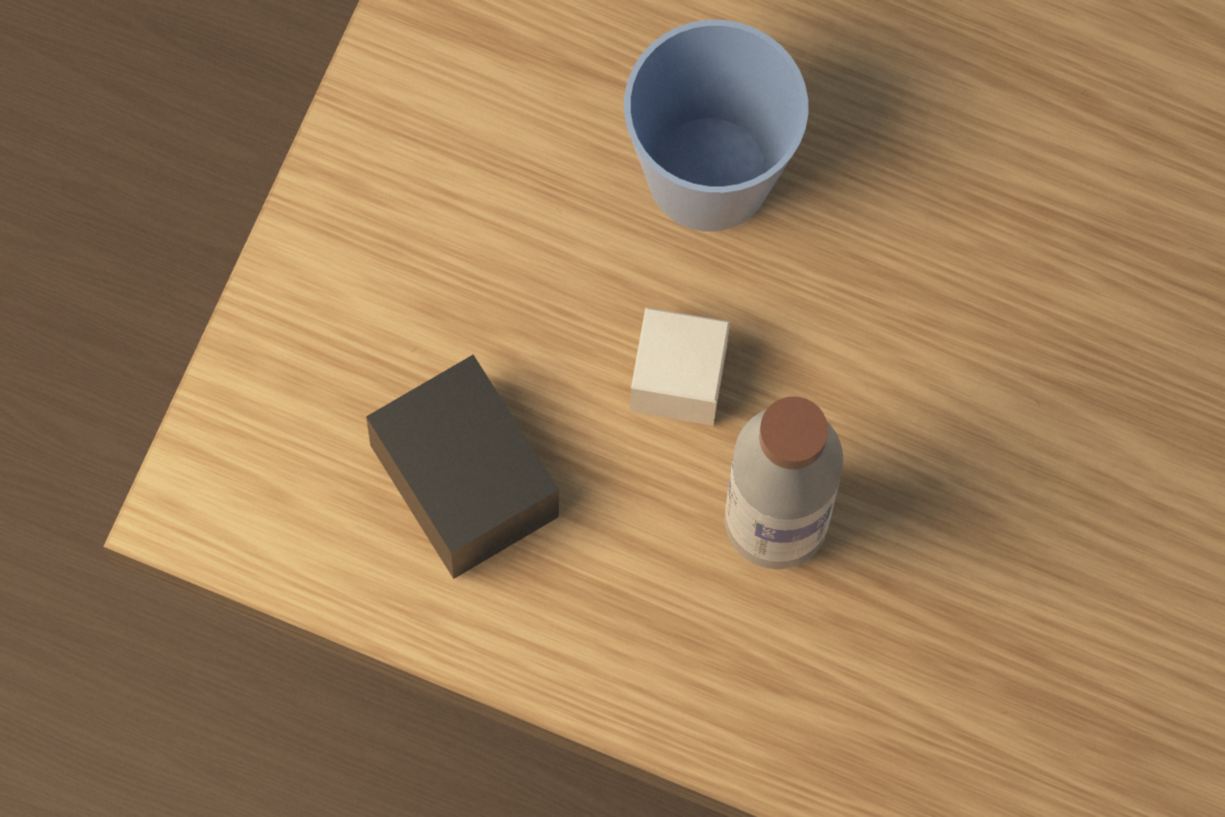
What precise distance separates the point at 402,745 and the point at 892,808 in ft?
2.443

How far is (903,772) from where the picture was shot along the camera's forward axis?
2013mm

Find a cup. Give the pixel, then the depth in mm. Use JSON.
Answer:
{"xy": [714, 121], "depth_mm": 2100}

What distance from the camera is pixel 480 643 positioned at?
2.028 m

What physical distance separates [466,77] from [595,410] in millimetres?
182

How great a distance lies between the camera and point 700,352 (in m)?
2.027

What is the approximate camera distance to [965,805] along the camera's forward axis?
2009 mm

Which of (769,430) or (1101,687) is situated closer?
(769,430)

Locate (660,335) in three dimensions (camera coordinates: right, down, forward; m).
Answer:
(0.023, -0.035, 2.030)

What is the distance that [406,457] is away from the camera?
2.001 m

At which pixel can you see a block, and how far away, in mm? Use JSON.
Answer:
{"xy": [463, 466], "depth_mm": 2001}

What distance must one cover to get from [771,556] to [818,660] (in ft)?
0.182

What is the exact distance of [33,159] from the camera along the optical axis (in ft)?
9.225

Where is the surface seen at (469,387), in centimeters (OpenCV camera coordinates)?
(-6.7, -1.0, 201.2)

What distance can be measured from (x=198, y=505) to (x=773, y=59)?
34.5cm

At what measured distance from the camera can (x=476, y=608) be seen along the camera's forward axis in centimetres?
203.2

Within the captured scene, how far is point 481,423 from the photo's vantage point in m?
2.007
